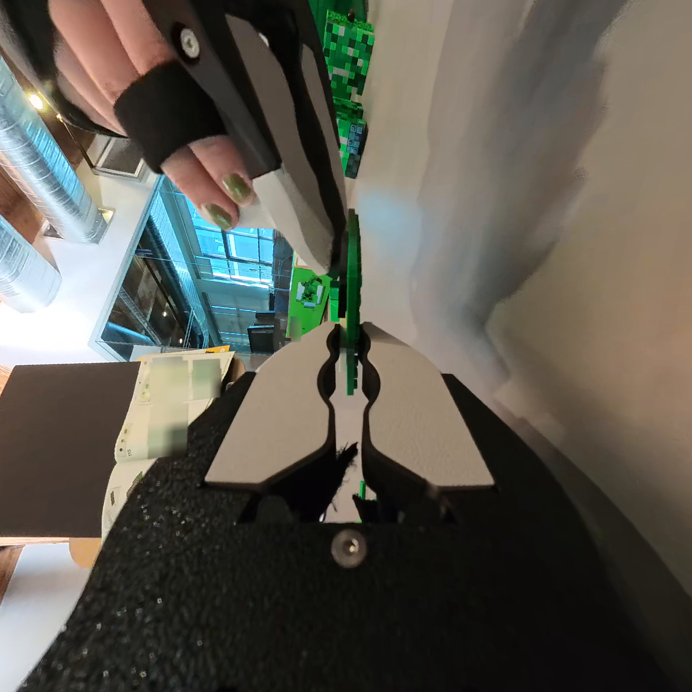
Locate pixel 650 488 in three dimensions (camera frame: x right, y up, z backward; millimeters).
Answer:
(69, -32, -66)

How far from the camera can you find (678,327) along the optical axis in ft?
0.210

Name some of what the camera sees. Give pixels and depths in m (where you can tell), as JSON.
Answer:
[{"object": "open booklet", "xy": [168, 404]}, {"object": "flat green plate", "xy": [353, 269], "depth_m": 0.102}, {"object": "built green model", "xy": [348, 56], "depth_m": 0.397}]

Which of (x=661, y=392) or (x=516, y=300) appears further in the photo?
(x=516, y=300)

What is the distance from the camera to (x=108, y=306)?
2714 millimetres

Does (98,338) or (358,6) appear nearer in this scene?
(358,6)

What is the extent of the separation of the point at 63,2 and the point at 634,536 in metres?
0.218

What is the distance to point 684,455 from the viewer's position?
61mm

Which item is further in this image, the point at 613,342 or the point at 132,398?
the point at 132,398

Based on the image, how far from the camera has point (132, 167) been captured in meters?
3.359

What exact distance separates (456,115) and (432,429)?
0.182m

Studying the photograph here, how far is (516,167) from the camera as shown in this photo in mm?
116

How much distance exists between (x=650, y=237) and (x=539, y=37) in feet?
0.327

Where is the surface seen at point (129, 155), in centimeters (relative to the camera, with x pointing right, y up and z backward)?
(-255.0, 225.2, -342.6)

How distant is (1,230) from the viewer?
2079 mm

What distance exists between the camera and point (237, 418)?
7.9 cm

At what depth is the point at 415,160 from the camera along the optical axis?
22.0 cm

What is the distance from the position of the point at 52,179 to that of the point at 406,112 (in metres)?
3.417
